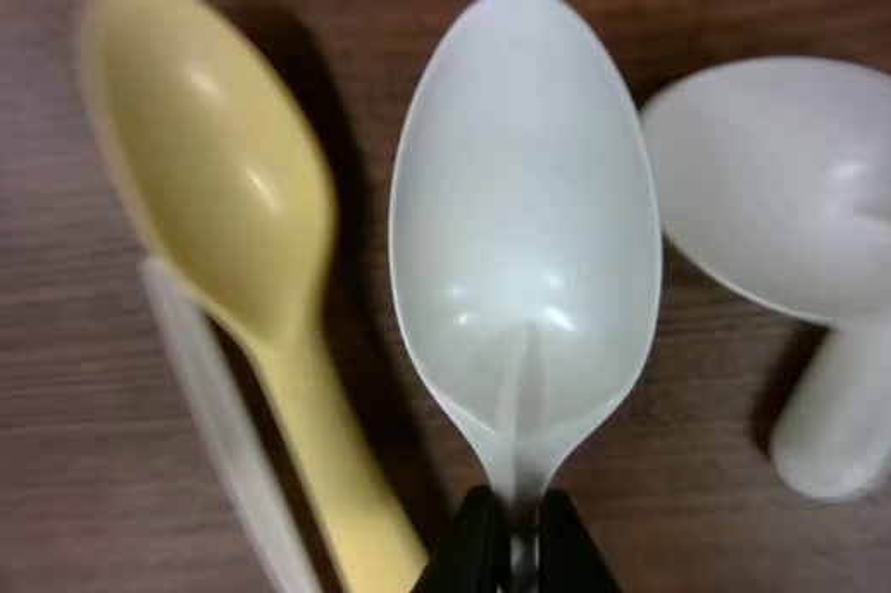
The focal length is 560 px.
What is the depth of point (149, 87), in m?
0.090
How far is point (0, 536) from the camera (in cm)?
12.2
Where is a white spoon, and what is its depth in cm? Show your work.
Pixel: (524, 226)
Edges: (392, 262), (660, 262)
Apparent size = 660 - 392 = 268 px
Physical size ≈ 4.2 cm
Depth = focal length × physical size / apparent size = 560 × 4.2 / 268 = 8.8 cm
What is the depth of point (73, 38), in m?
0.094
